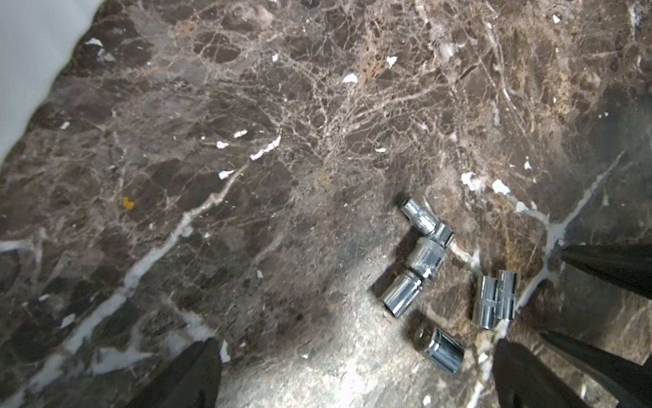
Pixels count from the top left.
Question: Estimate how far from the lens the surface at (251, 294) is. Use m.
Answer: roughly 0.145 m

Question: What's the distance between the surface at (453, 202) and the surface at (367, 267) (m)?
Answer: roughly 0.063 m

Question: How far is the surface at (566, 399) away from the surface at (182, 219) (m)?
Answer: roughly 0.142 m

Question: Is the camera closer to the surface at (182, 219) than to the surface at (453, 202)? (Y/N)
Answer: Y

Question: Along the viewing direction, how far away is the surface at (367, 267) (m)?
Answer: roughly 0.158 m

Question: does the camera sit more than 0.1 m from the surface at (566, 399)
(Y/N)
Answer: N

